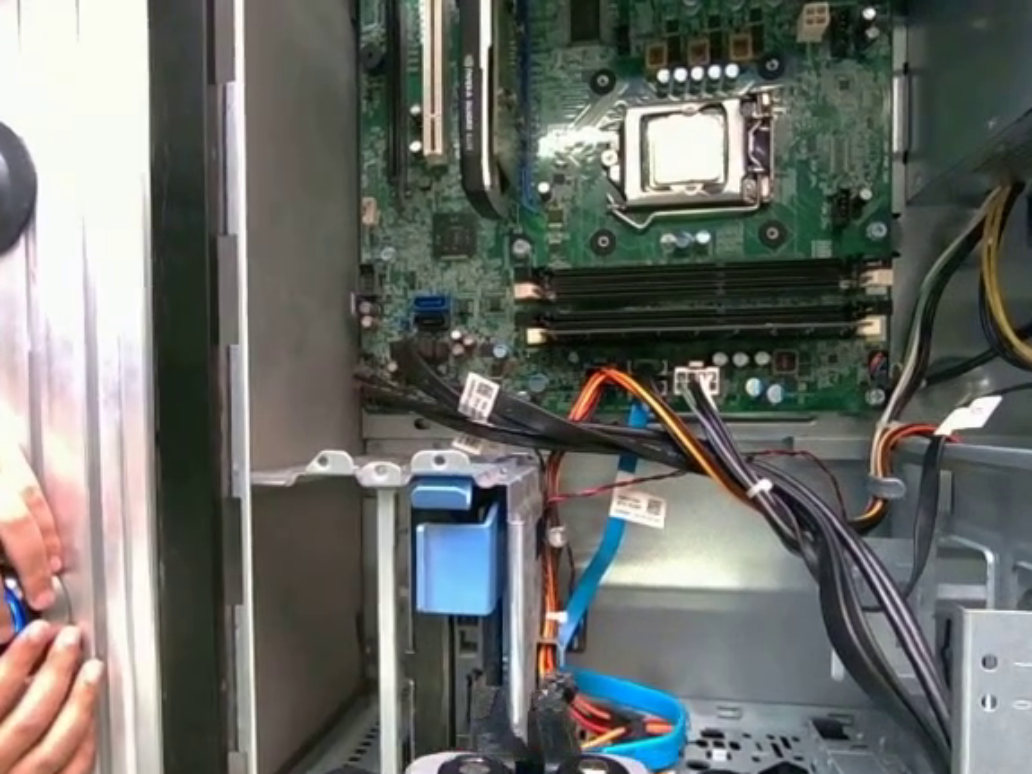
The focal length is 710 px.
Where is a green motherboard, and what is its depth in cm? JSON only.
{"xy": [690, 151], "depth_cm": 31.8}
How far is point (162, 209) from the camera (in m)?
0.202
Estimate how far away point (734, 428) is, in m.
0.315
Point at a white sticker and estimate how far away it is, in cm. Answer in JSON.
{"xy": [480, 394], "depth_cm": 27.2}
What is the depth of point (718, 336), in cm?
31.4
